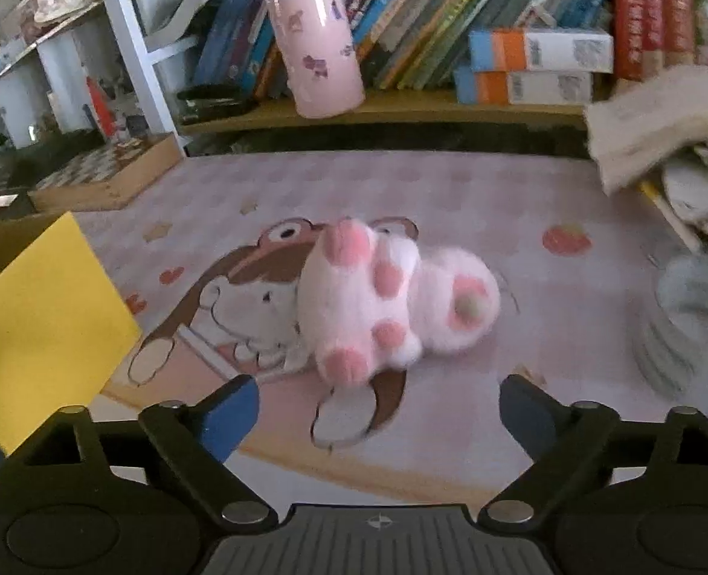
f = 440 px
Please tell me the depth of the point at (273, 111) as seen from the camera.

The camera is 0.583 m from the point at (273, 111).

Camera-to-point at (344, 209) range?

I'd estimate 0.411 m.

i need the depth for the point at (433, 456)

Roughly 0.212 m.

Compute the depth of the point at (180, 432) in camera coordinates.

The camera is 0.081 m from the point at (180, 432).

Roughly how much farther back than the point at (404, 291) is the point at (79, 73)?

The point at (79, 73) is farther by 0.610 m.

